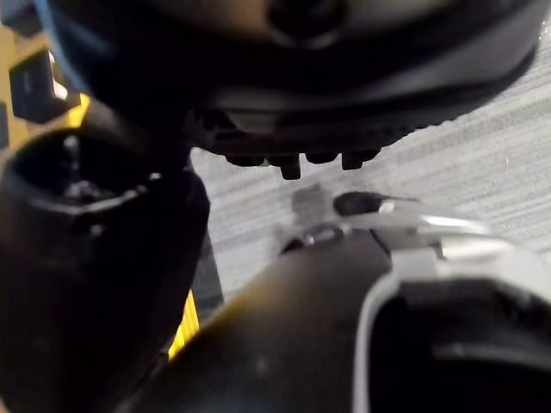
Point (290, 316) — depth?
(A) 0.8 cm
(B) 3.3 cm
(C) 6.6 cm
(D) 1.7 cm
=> (C) 6.6 cm
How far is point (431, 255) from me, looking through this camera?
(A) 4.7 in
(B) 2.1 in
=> (A) 4.7 in
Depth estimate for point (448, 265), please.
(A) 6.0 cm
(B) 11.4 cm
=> (B) 11.4 cm
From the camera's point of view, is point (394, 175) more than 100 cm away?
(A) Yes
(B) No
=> (B) No
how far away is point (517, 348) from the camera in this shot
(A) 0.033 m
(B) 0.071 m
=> (B) 0.071 m
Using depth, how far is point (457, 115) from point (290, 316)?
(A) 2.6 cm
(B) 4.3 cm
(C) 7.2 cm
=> (C) 7.2 cm
